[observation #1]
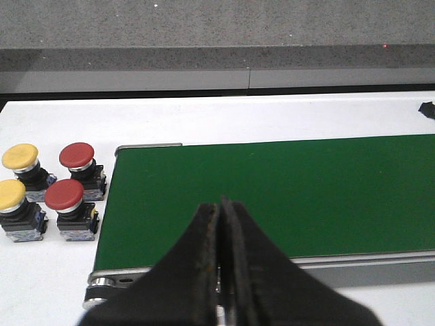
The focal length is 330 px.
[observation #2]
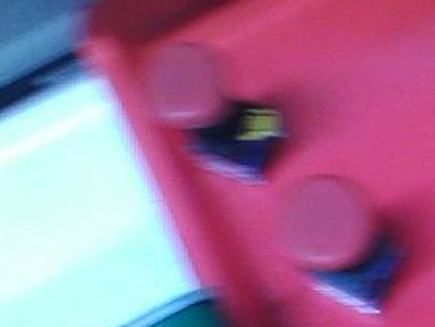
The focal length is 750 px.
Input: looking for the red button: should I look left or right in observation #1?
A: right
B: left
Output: B
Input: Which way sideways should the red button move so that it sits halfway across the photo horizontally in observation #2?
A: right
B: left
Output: B
